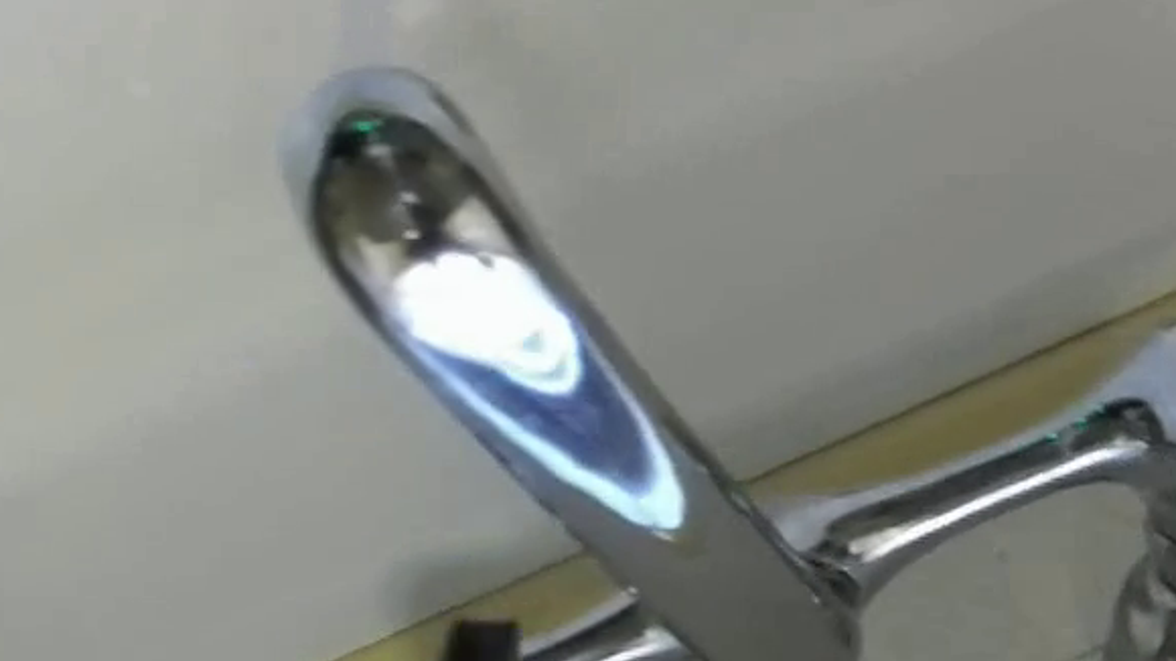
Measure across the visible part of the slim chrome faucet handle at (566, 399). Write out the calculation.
Physical size: about 2.5 cm
Endpoints: (496, 455), (625, 353)
Size in pixels = sqrt((625 - 496)^2 + (455 - 353)^2) = 164 px
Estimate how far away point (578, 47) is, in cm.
57.3
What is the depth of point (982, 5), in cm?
58.0
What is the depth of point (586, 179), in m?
0.599
